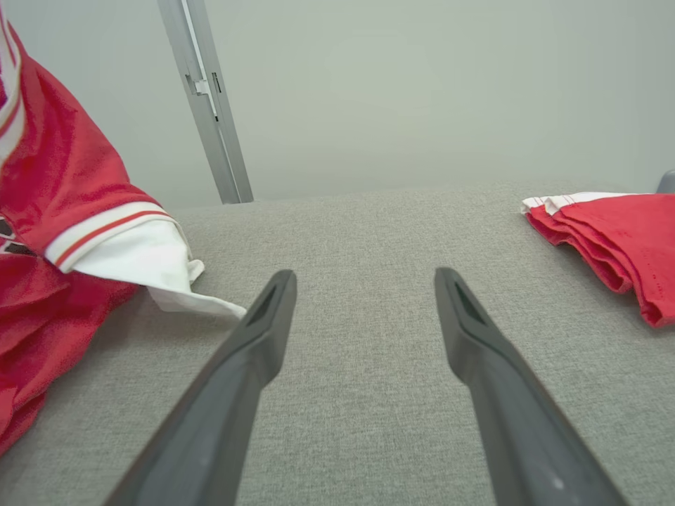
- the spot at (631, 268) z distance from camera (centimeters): 22
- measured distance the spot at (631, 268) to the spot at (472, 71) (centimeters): 55
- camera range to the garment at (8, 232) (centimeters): 20
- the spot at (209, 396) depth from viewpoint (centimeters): 7
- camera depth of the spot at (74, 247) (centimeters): 20
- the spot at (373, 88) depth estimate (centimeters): 66
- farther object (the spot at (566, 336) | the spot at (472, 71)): spot at (472, 71)
